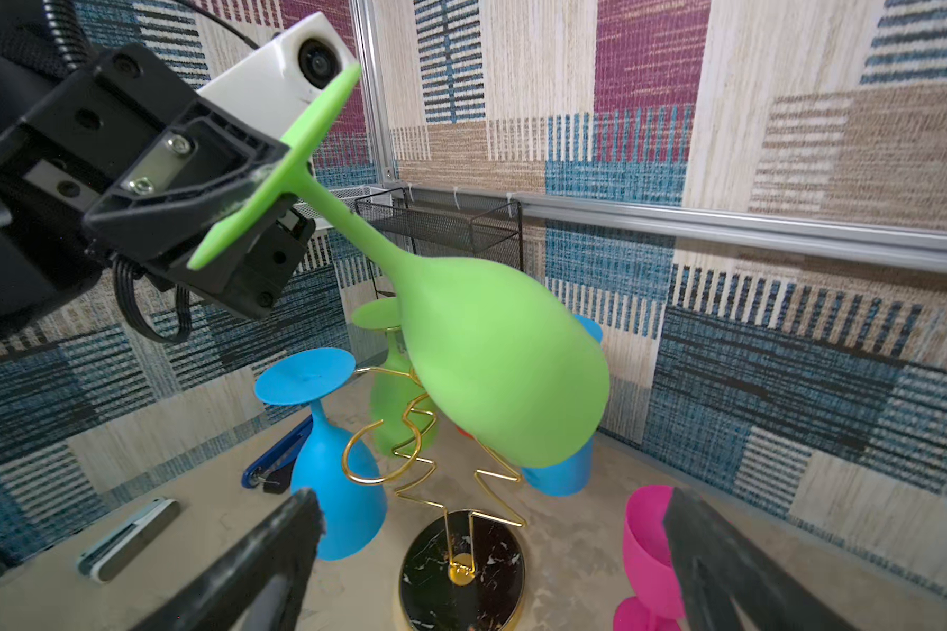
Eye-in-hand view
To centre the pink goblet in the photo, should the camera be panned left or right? Right.
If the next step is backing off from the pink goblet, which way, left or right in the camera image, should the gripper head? Left.
